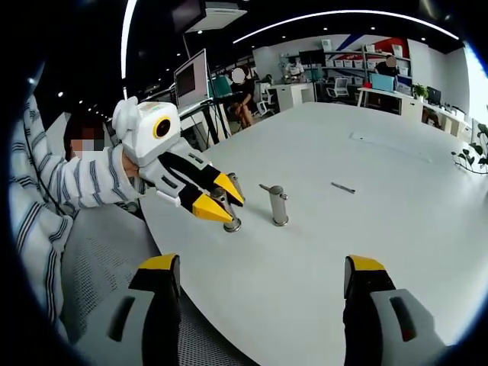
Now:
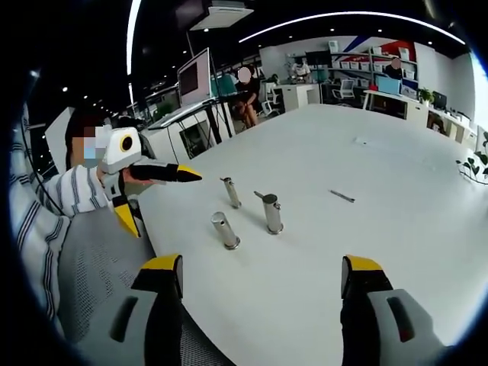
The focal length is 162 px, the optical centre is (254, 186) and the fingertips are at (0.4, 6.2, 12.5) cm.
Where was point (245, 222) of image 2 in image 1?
[250, 215]
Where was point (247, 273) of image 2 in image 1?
[254, 263]
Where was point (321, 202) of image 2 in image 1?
[323, 194]
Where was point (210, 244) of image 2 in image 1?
[216, 237]
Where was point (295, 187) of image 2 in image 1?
[297, 180]
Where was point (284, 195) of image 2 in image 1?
[288, 187]
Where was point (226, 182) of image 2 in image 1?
[231, 177]
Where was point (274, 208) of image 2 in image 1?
[280, 199]
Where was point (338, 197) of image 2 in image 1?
[339, 189]
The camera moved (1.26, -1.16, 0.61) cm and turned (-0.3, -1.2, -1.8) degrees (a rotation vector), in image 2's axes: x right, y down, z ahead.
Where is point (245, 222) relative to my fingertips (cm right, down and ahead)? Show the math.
Match in image 1: (250, 215)
Lens distortion: small
Without the rotation = (250, 215) rotated by (0.3, 1.2, 1.8) degrees = (253, 214)
Shift in x = 253 - 245 = 8 px, too small to triangulate
Estimated depth: about 27.0 cm
Right of the camera = (x - centre x) * depth / focal length = (245 - 254) * 27.0 / 162 = -1.5 cm
Down from the camera = (y - centre y) * depth / focal length = (222 - 186) * 27.0 / 162 = 6.0 cm
Offset = (right, down, depth) - fingertips = (-1.5, 6.0, 27.0) - (0.4, 6.2, 12.5) = (-1.9, -0.2, 14.5) cm
Between the fingers? no
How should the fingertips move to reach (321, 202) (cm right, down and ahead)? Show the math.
Match in image 1: (323, 194)
Lens distortion: small
Without the rotation = (323, 194) rotated by (0.3, 1.2, 1.8) degrees = (327, 195)
Shift in y = 195 - 202 = -7 px, too small to triangulate
Estimated depth: about 26.9 cm
Right of the camera: about 11.8 cm
Down from the camera: about 2.8 cm
Offset = (right, down, depth) - fingertips = (11.8, 2.8, 26.9) - (0.4, 6.2, 12.5) = (11.4, -3.4, 14.4) cm
Between the fingers? no
